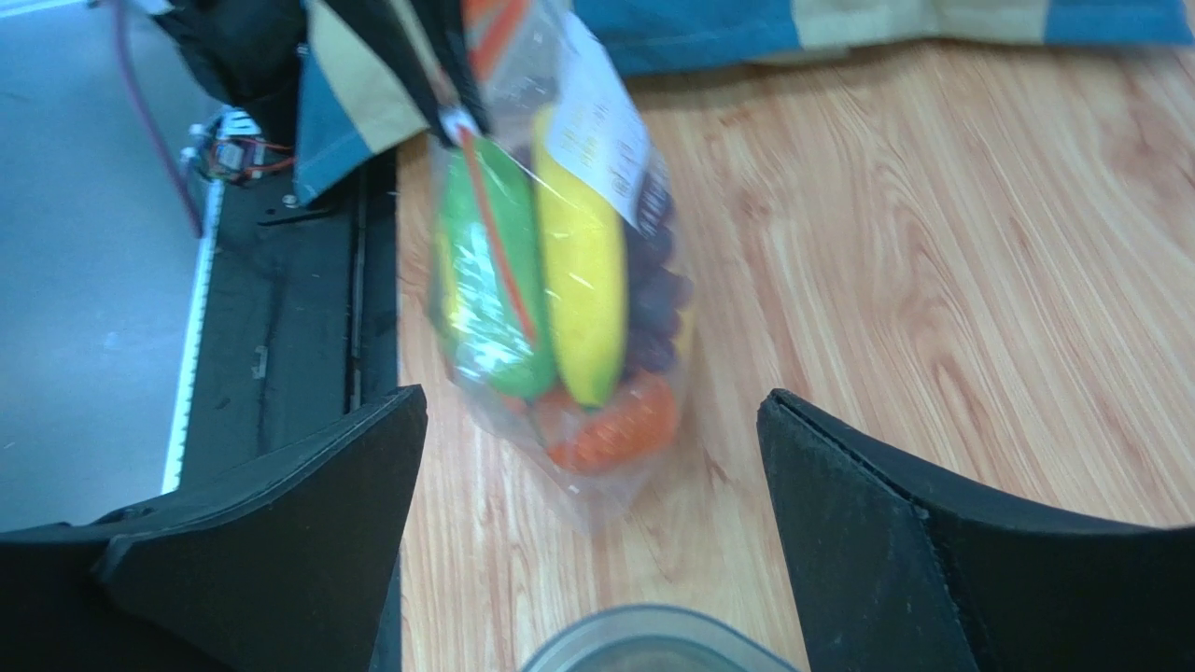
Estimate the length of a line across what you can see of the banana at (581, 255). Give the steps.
Actual size ≈ 3.5 cm
Edge pixels: (543, 259), (625, 251)
Size in the image = √((625 - 543)² + (259 - 251)²) = 82 px
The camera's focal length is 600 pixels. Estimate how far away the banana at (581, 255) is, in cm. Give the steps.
Depth = focal length × actual size / size in the image = 600 × 3.5 / 82 = 25.6 cm
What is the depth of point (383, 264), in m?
0.471
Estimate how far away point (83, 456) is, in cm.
42.6
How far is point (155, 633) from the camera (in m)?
0.062
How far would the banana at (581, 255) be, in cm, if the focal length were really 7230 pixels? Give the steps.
Depth = focal length × actual size / size in the image = 7230 × 3.5 / 82 = 308.6 cm
